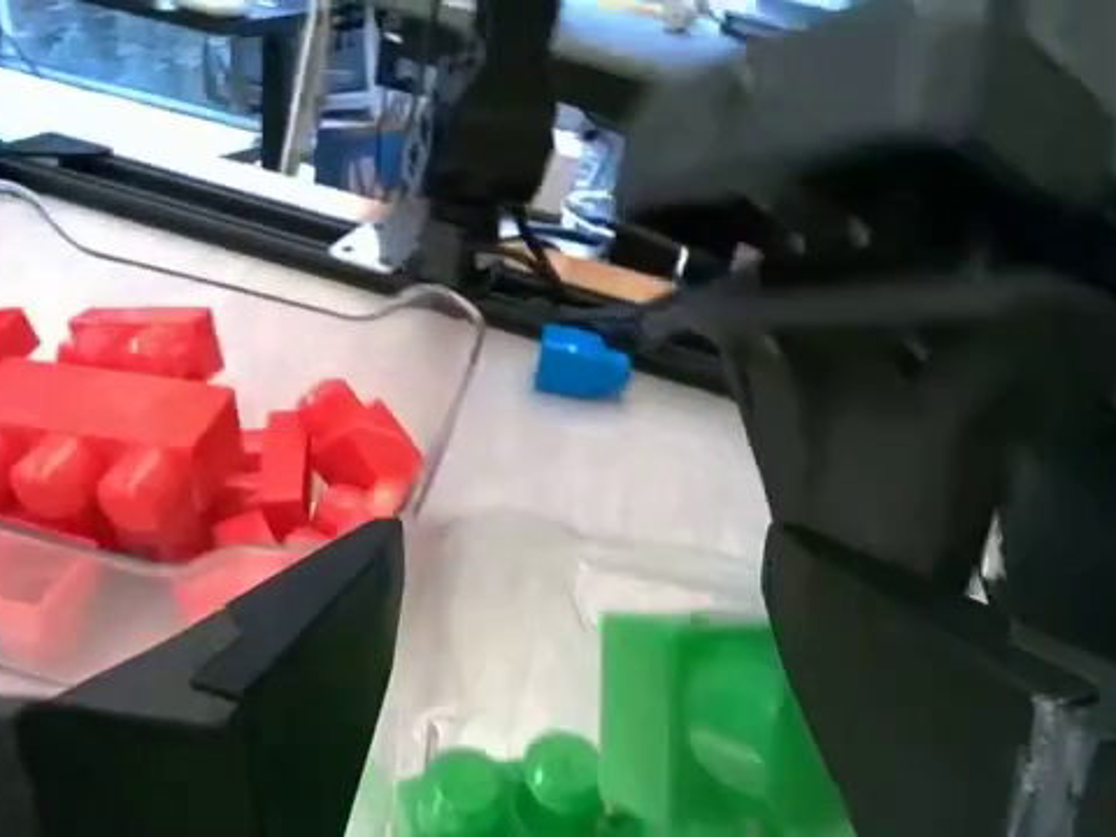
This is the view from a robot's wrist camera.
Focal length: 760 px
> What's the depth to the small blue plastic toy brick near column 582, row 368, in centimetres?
Roughly 47.4 cm.
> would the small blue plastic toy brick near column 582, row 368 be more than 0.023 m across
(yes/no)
yes
